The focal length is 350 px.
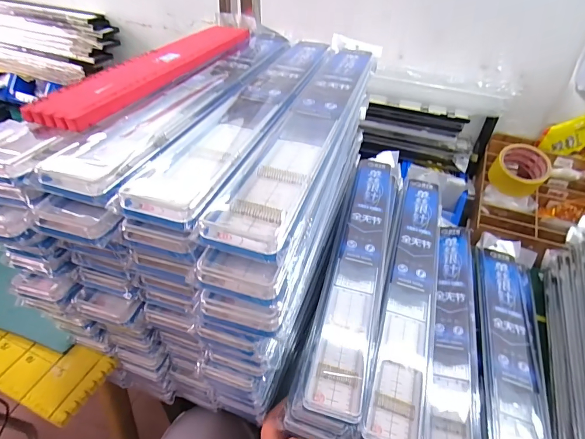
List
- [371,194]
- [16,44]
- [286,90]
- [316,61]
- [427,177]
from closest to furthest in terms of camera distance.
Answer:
[286,90], [316,61], [371,194], [427,177], [16,44]

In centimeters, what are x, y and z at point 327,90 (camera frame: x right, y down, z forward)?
(4.0, -14.7, 39.5)

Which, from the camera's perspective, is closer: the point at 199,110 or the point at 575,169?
the point at 199,110

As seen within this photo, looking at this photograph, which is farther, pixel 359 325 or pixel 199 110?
pixel 359 325

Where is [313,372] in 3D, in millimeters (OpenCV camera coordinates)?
(21, 152, 344)

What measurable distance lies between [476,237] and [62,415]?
65.9 centimetres

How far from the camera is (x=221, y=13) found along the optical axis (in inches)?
22.67

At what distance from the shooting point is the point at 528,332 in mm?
492

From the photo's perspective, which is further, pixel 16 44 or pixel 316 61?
pixel 16 44

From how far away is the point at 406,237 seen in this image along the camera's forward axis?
51.2 centimetres

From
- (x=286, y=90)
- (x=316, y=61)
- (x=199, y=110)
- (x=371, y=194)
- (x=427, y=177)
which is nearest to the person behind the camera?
(x=199, y=110)

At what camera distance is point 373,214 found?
515 mm

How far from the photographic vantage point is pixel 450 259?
589 millimetres

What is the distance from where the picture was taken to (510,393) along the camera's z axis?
41.7cm

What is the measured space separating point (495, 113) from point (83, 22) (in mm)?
917

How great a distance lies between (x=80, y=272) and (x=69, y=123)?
0.131 meters

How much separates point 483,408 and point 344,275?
225 mm

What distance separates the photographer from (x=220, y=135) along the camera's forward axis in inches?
12.54

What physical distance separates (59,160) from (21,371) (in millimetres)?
276

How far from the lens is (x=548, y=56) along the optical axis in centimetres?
60.7

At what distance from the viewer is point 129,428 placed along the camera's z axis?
2.511 feet

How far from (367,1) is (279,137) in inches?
19.16

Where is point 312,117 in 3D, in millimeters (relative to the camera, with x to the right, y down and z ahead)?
(20, -101, 346)
